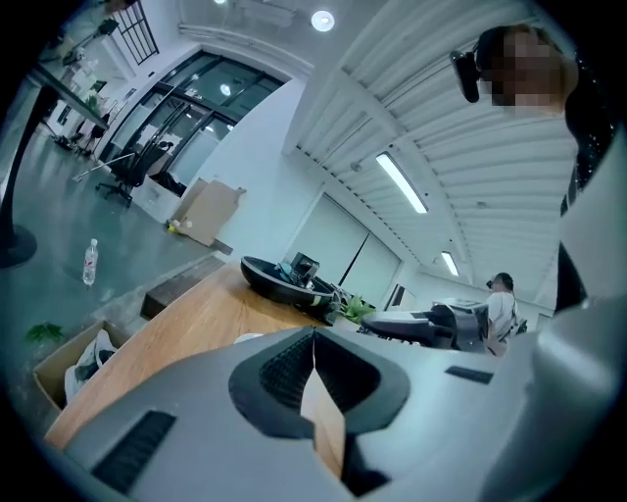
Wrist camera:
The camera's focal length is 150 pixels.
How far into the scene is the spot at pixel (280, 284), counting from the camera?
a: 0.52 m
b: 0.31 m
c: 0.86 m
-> a
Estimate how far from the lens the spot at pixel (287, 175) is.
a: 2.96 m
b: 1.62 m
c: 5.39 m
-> a
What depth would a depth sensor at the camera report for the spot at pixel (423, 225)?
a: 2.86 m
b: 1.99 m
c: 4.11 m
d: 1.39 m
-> a
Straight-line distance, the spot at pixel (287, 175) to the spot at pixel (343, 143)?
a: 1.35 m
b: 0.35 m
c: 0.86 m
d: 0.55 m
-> a
